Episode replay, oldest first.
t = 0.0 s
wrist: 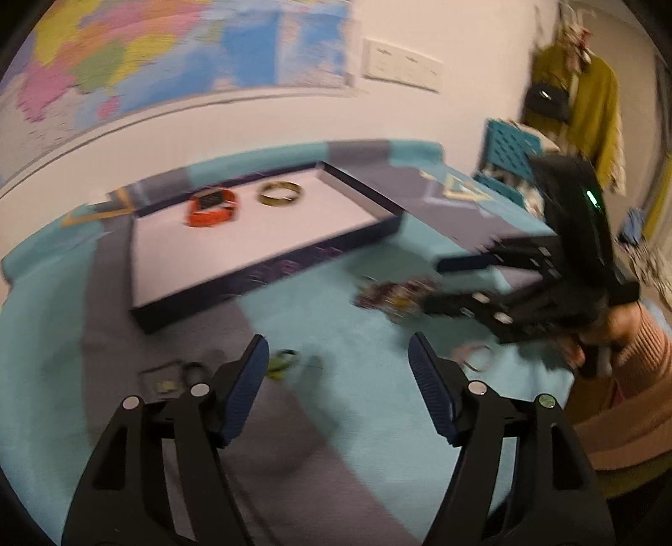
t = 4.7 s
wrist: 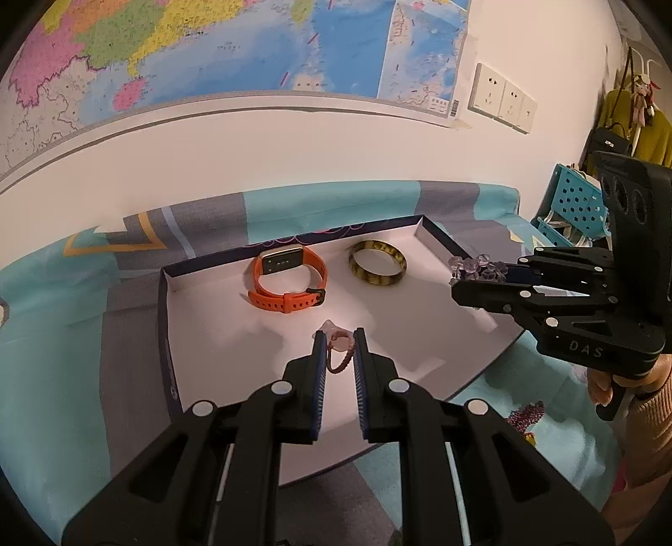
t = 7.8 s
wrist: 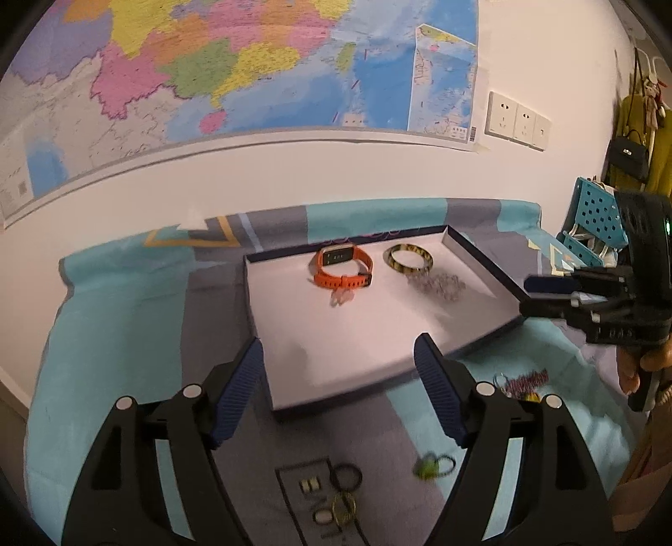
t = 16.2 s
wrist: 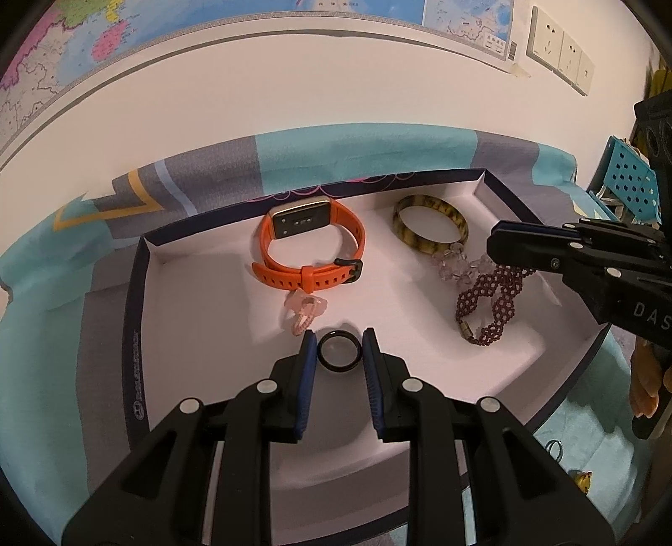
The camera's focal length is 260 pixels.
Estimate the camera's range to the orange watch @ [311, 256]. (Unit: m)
0.167 metres
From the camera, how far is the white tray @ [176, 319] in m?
0.132 metres
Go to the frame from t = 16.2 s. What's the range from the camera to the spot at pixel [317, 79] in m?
0.178 metres
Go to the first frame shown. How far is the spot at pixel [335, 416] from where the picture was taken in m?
0.144 metres
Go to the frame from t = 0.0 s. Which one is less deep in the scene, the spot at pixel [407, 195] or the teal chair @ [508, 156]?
the spot at pixel [407, 195]
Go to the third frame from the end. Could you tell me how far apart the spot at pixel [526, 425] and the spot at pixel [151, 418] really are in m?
0.294 metres
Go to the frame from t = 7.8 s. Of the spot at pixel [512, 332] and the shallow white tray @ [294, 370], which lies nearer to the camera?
the shallow white tray @ [294, 370]
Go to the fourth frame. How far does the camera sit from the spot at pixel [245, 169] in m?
0.200 metres
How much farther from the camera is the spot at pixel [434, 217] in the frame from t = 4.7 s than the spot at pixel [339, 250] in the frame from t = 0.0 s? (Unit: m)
0.149 metres
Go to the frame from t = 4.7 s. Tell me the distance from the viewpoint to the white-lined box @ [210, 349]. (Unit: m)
0.172 metres
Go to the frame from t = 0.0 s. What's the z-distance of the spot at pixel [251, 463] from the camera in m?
0.114 metres
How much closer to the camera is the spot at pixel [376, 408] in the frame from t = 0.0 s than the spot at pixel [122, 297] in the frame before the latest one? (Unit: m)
0.100 metres
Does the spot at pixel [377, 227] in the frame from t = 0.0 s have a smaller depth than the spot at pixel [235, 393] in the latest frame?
nope
